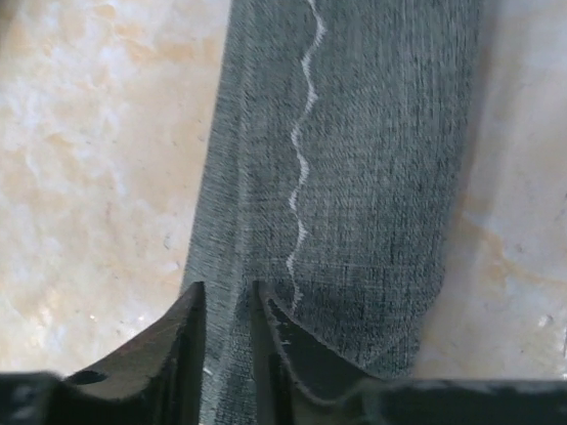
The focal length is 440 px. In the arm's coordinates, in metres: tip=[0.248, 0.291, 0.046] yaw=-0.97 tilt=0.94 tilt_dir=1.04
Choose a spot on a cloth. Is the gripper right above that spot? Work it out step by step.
Cloth: pixel (335, 152)
Where the gripper would land: (244, 285)
Gap right in the image ≈ 0.033 m
Gap up in the image ≈ 0.044 m
Image right, in the arm's axes = (cos(yaw), sin(yaw)) = (cos(-0.97), sin(-0.97)) = (0.565, -0.825)
Image up, in the arm's axes = (-sin(yaw), cos(yaw)) = (0.825, 0.565)
Move = gap right × image right + gap up × image up = 0.033 × (0.565, -0.825) + 0.044 × (0.825, 0.565) = (0.055, -0.002) m
Target = tip + move = (0.248, 0.291) + (0.055, -0.002) = (0.303, 0.289) m
Distance to move = √(0.055² + (-0.002)²) = 0.055 m
Lined up (within 0.02 m)? 0.055 ≥ 0.02, so no
